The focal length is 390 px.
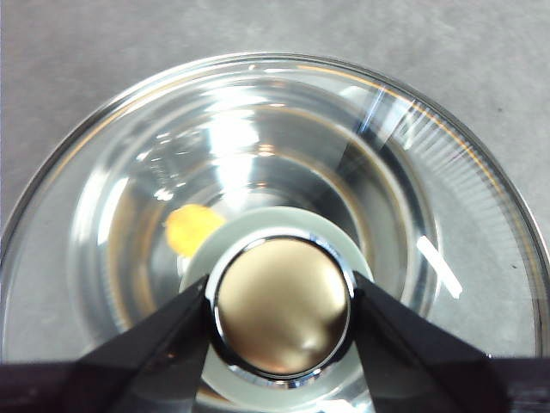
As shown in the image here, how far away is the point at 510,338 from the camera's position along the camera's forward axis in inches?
15.18

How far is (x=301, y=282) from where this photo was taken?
0.349ft

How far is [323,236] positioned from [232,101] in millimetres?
107

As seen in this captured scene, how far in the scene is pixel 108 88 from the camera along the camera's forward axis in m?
0.420

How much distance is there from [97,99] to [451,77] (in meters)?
0.405

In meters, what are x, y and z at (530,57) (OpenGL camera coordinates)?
(0.312, 0.188, -0.490)

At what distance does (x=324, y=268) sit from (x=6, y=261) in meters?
0.128

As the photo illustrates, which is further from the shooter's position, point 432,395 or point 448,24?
point 448,24

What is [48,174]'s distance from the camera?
162 millimetres

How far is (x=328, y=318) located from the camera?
105mm

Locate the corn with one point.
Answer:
[191, 229]

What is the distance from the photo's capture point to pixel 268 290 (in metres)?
0.106

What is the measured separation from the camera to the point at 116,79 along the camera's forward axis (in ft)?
1.388

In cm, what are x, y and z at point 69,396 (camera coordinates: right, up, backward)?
(-2.9, -2.6, -5.4)

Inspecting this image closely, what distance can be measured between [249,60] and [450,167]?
0.371 ft

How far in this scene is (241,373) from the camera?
0.103 metres

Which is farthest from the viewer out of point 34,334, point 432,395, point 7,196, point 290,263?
point 7,196

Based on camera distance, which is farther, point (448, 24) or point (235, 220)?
point (448, 24)
